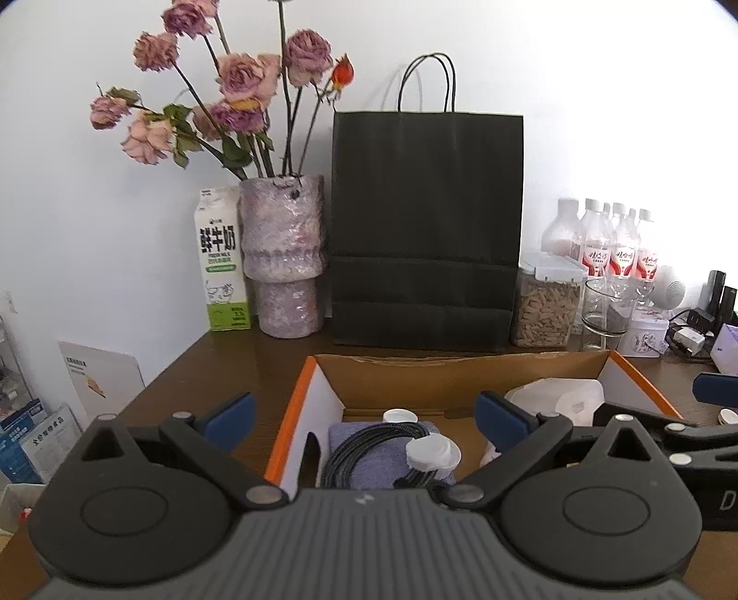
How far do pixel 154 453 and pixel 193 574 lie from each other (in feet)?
0.182

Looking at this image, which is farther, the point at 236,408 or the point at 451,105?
the point at 451,105

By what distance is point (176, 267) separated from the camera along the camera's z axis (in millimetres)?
632

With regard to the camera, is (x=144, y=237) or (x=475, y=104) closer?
(x=475, y=104)

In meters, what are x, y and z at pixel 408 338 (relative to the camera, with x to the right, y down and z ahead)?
(0.061, 0.041, 0.488)

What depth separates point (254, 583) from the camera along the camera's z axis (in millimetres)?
35

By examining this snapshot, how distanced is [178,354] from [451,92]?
770mm

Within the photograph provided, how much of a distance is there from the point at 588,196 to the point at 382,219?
14.47 inches

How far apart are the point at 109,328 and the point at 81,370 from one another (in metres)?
0.288

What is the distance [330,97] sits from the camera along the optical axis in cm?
30.2

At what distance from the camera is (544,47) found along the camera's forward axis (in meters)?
0.390

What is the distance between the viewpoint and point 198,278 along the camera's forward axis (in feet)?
2.077

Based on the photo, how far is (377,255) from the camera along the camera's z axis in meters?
0.460

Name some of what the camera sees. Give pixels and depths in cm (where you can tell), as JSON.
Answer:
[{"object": "coiled dark braided cable", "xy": [365, 446]}, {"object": "white bottle cap", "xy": [431, 451], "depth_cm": 20.4}]

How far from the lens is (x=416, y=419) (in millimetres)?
288

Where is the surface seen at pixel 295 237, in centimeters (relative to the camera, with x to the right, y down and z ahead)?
(-9.6, -9.8, 45.8)

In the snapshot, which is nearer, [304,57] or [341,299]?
[304,57]

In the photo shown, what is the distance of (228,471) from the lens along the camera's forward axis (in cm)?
6.4
